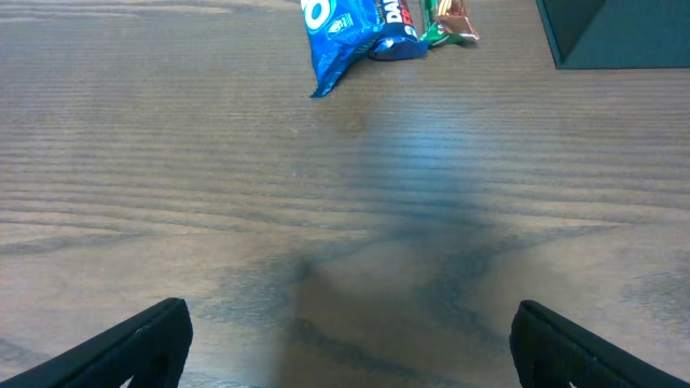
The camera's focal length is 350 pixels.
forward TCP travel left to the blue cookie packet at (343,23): 148 millimeters
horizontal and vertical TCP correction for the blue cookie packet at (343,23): 2 millimeters to the left, then 73 millimeters up
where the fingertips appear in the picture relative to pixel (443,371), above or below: above
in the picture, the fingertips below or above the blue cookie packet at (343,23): below
